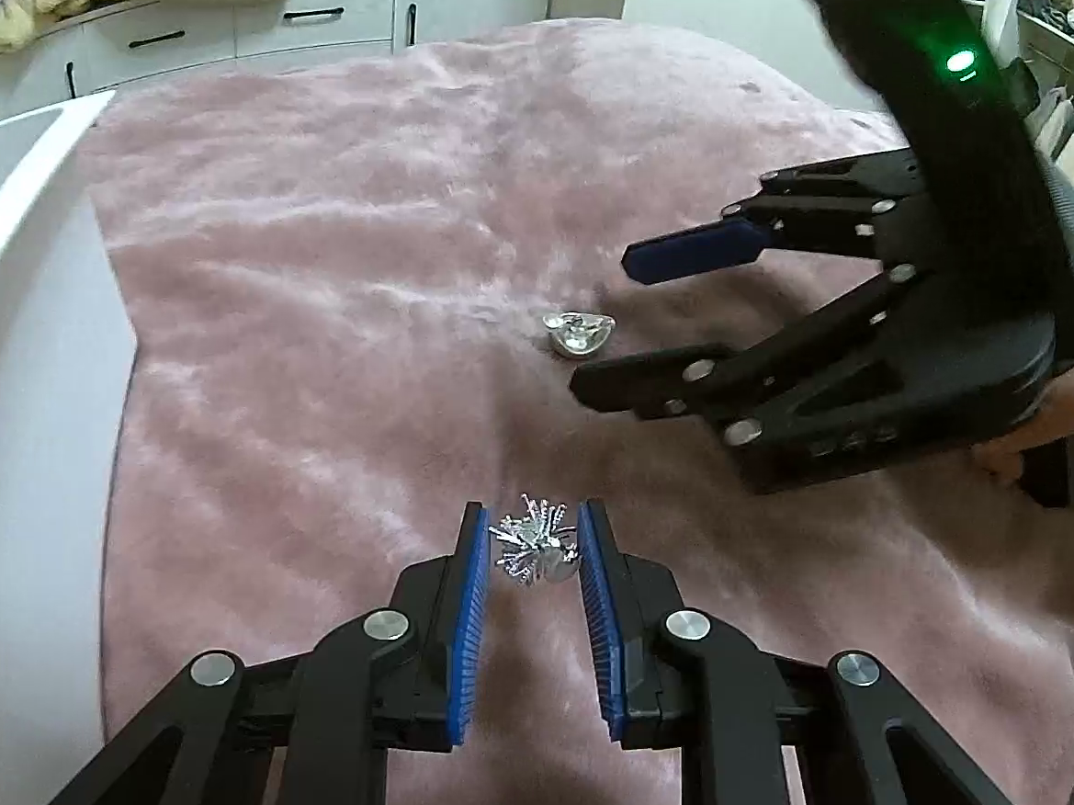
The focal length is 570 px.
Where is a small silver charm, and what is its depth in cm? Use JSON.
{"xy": [577, 336], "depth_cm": 21.3}
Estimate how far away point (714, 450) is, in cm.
18.5
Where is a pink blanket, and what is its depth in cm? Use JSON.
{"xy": [343, 253], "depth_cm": 22.0}
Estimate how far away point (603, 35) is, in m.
0.36
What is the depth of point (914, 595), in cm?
14.4
